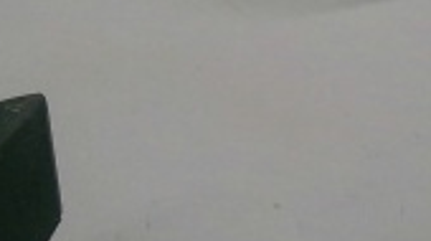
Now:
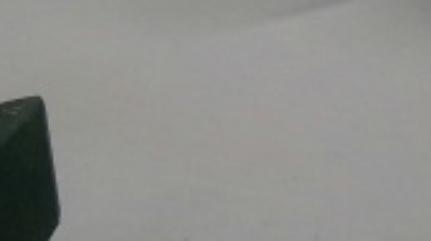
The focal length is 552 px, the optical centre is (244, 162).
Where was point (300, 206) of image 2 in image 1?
[377, 183]
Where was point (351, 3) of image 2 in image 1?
out of view
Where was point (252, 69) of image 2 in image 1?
[325, 54]
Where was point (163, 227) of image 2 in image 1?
[246, 193]
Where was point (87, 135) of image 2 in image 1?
[170, 105]
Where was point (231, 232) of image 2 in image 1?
[312, 202]
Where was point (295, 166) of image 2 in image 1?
[370, 146]
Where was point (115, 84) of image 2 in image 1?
[194, 60]
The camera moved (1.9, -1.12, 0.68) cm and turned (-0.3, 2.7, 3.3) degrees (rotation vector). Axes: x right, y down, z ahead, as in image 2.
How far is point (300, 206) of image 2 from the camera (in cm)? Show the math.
In image 1: (377, 183)
Lens distortion: small
Without the rotation = (377, 183) rotated by (0.3, -2.7, -3.3) degrees = (351, 173)
Disparity in x = 351 - 300 = 51 px
Pixels from centre = 351 - 244 = 107 px
Depth = (focal length * move right - pixels from centre * move ahead) / disparity = (552 * 1.9 - 107 * 0.68) / 51 = (1048.8 - 72.76) / 51 = 976.04 / 51 = 19.1 cm
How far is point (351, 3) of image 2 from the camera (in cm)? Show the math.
In image 1: out of view, so can't triangulate
Depth: about 31.1 cm
